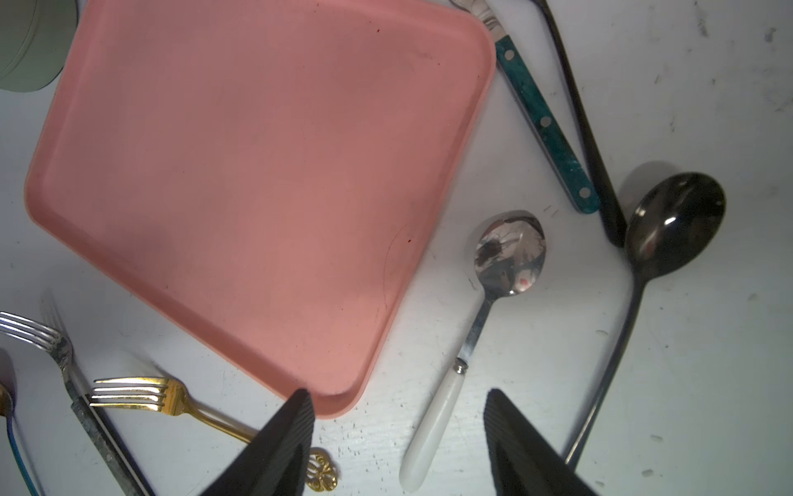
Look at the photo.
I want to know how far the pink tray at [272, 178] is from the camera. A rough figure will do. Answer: Estimated at 218 mm.
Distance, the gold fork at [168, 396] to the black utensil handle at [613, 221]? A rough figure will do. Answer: It's about 345 mm.
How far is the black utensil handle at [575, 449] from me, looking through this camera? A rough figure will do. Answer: I'd say 163 mm.
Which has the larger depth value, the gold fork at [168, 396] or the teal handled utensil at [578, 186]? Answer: That's the gold fork.
